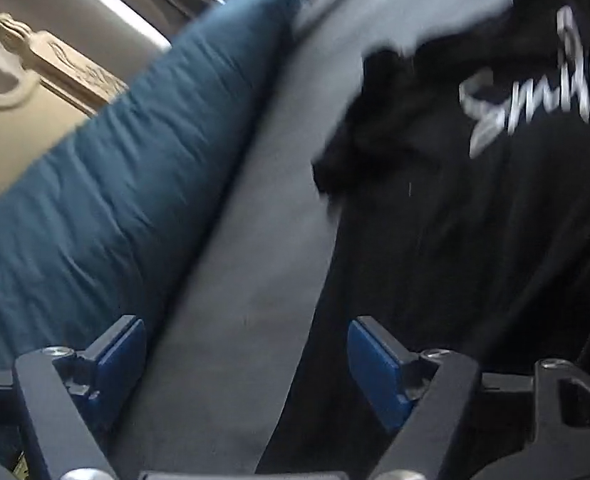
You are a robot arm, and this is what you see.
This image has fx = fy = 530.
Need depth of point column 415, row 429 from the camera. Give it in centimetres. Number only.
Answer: 7.2
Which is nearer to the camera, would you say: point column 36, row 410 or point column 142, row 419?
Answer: point column 36, row 410
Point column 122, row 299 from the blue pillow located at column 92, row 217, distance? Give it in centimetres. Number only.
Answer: 13.4
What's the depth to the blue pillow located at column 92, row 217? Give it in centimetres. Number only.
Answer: 71.6
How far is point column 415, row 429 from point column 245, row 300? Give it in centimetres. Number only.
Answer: 49.2
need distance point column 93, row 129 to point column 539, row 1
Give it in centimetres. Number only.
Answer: 72.4
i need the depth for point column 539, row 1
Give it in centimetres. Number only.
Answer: 37.7
